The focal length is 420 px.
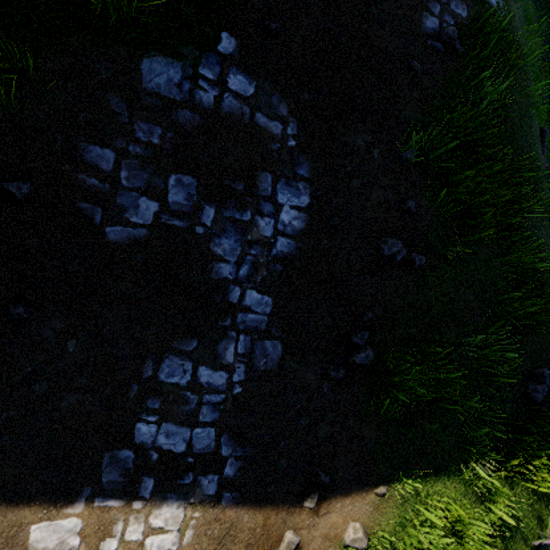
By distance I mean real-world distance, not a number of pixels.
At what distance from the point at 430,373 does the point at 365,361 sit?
811 millimetres

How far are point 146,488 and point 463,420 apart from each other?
3939mm

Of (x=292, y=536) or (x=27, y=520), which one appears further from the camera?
(x=292, y=536)

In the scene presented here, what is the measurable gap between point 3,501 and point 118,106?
3907 mm

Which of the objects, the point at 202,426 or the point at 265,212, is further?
the point at 265,212

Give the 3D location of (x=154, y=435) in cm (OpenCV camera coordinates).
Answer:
(-124, 168, 431)

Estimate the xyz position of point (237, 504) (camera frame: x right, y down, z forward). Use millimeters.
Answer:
(-407, 2559, 4471)

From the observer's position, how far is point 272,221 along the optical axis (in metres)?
4.99

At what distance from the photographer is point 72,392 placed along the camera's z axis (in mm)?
4142

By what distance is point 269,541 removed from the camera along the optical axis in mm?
4493

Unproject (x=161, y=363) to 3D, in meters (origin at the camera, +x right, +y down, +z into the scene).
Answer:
(-1.18, 0.95, 4.42)

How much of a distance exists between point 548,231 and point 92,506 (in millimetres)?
7925

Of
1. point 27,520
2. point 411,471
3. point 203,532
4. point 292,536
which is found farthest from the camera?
point 411,471

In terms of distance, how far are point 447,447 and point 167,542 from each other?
3.51 meters

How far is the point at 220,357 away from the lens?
4.63m

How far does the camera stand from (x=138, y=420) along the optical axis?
14.0 ft

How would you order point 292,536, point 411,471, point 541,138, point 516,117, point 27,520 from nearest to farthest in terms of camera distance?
point 27,520 < point 292,536 < point 411,471 < point 516,117 < point 541,138

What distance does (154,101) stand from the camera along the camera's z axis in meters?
4.72

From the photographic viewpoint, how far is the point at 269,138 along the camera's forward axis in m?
5.10

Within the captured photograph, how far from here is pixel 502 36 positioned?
6.48 meters

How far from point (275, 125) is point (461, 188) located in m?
2.49

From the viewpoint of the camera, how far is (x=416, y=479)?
16.2 ft

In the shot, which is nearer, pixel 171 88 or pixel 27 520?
pixel 27 520
